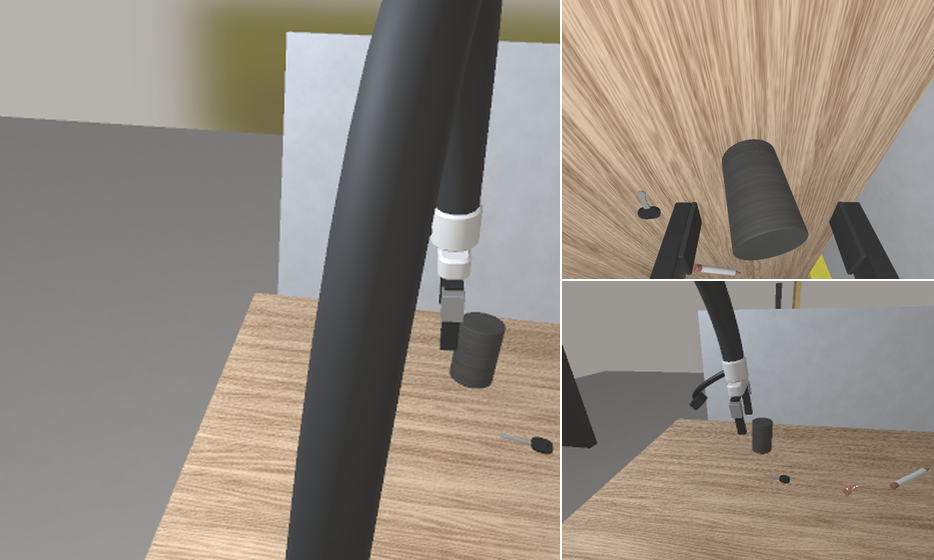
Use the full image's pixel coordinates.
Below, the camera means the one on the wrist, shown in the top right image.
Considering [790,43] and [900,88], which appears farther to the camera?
[900,88]

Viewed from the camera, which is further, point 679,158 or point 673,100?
point 679,158

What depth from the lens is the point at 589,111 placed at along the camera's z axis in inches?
5.15

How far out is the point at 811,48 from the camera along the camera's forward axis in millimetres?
131

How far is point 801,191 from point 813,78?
163mm

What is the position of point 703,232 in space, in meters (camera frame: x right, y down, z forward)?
(-0.065, 0.136, 0.288)

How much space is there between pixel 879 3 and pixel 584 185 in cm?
26.6

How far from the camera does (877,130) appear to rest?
8.05 inches

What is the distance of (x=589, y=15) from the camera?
0.321 feet

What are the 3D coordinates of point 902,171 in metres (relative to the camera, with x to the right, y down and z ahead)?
(0.494, 0.101, 0.623)

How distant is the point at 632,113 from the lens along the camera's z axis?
0.138 metres

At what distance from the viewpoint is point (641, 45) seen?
0.111m

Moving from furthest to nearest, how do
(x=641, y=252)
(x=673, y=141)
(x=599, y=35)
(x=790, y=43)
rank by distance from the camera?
(x=641, y=252) → (x=673, y=141) → (x=790, y=43) → (x=599, y=35)

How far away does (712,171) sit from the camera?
19.8 centimetres

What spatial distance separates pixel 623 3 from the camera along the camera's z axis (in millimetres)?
97

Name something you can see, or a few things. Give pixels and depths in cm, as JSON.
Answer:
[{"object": "marker", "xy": [714, 269], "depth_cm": 39.6}, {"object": "cylinder", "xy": [759, 202], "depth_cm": 13.1}, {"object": "key", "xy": [646, 208], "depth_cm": 21.5}]

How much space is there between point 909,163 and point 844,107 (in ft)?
1.948

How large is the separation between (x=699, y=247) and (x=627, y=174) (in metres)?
0.209
